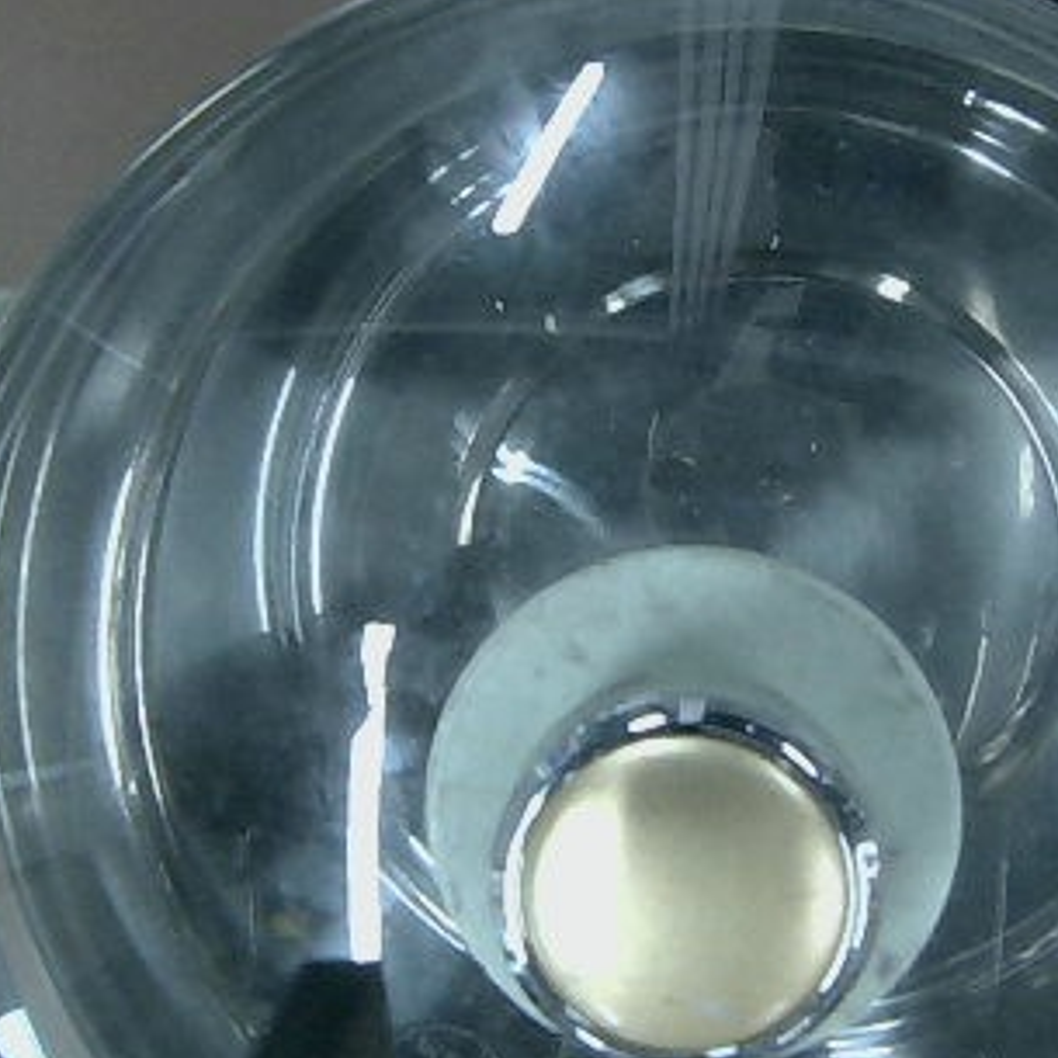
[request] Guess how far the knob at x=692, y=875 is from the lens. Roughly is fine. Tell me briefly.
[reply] Looks like 7 inches.
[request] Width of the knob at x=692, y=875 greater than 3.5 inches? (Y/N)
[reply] N.
